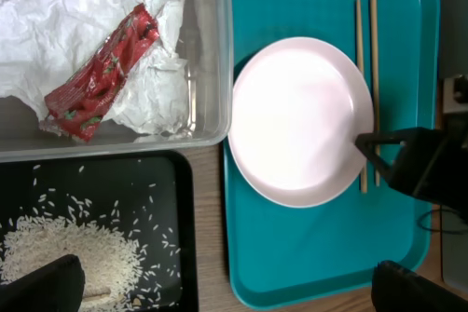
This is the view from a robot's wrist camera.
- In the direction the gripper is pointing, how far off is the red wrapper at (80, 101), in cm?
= 16.6
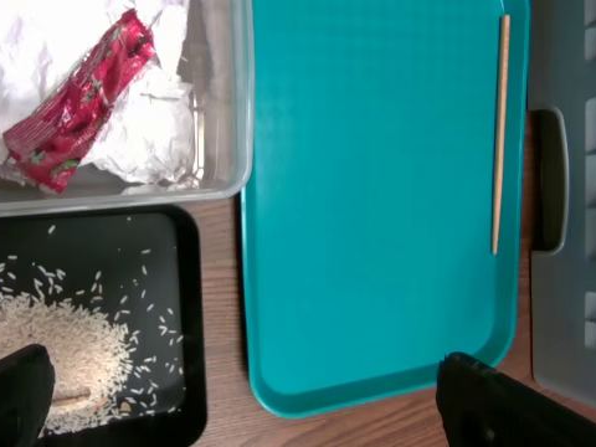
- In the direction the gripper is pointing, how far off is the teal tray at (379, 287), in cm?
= 25.3
